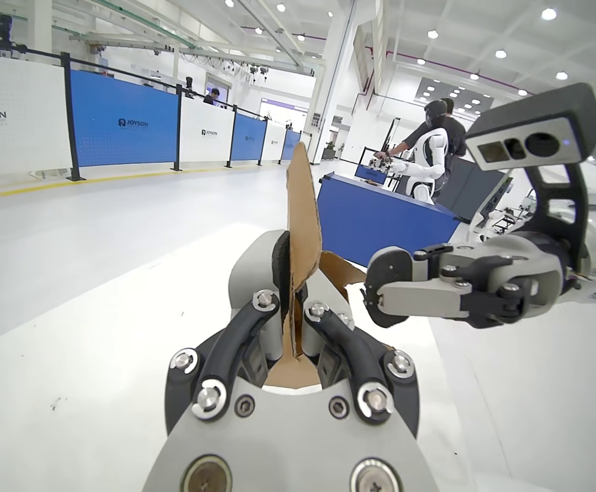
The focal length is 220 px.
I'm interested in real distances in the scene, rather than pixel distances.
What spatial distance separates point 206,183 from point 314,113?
5.759 meters

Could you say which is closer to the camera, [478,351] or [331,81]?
[478,351]

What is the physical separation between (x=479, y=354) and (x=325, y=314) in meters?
1.945

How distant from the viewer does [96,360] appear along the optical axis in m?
0.256

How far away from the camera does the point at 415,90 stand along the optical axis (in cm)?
805.4

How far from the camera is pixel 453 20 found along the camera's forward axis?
18.520ft

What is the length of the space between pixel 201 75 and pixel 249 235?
9481mm

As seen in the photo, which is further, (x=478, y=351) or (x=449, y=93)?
(x=449, y=93)

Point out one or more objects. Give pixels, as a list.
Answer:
- large upright panel (302, 210)

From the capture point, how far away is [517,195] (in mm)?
6319

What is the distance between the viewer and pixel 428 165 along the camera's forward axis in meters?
1.986

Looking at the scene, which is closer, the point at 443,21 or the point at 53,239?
the point at 53,239

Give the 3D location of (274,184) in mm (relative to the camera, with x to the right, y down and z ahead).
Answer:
(-301, -1313, 4320)

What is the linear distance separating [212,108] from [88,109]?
1960 mm

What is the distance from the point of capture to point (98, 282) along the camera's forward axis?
1.155 m

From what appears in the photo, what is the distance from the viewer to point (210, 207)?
8.185 ft

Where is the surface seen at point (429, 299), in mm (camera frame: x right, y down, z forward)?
(88, 30, 139)

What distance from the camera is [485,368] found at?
131.4 centimetres
